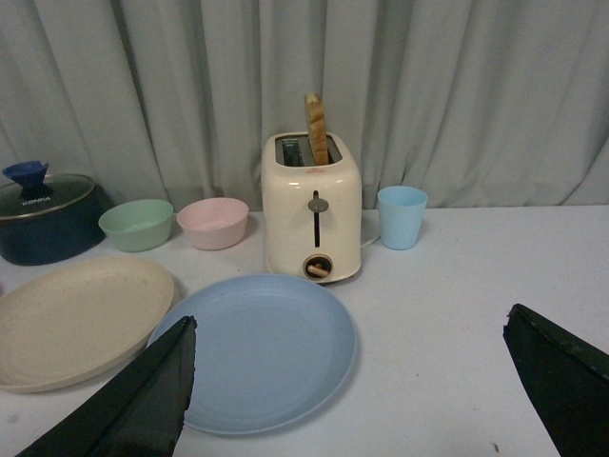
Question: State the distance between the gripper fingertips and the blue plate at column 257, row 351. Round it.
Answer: 35 centimetres

